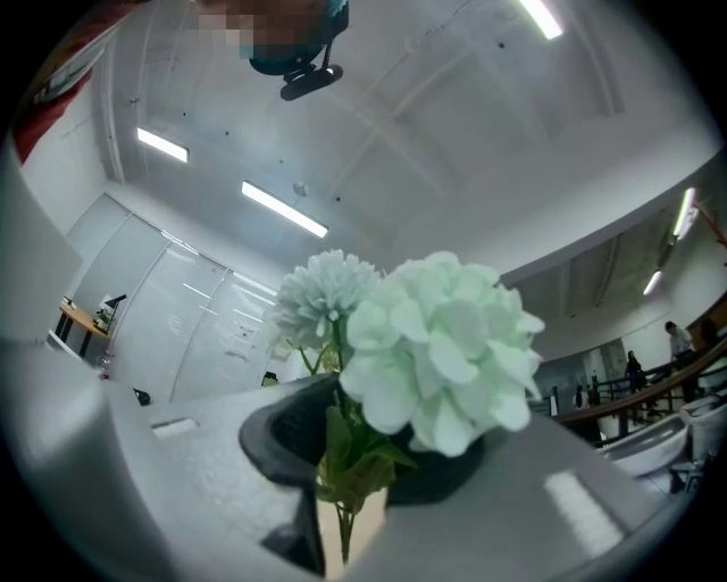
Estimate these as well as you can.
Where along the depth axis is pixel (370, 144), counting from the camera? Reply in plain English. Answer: The z-distance from the camera to pixel (370, 144) is 1.895 m.
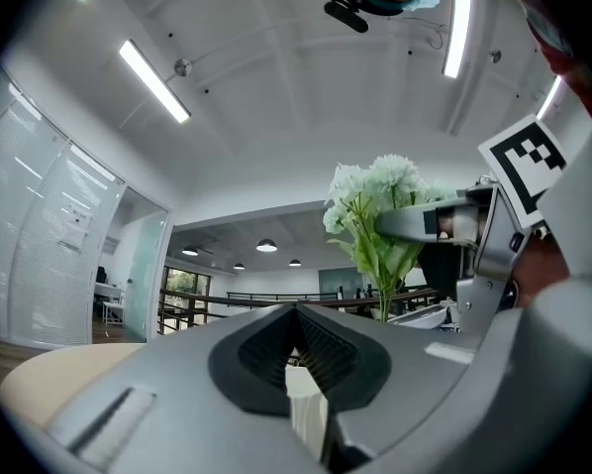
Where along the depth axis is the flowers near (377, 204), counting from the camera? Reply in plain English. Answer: The z-distance from the camera to the flowers near (377, 204) is 0.164 m.
